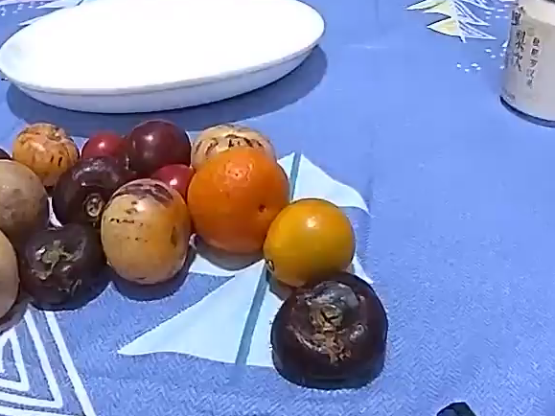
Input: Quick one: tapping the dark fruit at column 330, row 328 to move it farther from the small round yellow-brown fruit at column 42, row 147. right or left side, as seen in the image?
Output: left
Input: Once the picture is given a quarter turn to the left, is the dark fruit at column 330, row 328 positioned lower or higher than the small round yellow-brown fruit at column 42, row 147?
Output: higher
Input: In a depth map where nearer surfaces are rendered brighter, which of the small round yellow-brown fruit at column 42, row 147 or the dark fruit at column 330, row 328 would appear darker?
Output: the small round yellow-brown fruit
